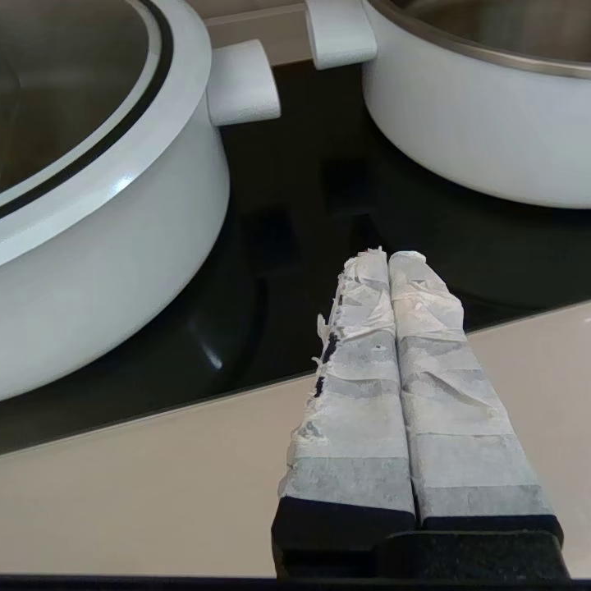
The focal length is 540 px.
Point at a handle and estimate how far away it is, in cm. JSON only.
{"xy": [344, 46], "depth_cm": 36.0}
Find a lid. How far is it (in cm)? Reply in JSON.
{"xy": [66, 60], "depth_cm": 37.0}
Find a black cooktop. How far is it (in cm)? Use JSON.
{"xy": [332, 195], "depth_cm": 40.3}
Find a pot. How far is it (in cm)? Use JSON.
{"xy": [570, 103], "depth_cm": 31.2}
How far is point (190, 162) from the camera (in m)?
0.30
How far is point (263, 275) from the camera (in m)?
0.36
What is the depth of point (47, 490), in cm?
27.3
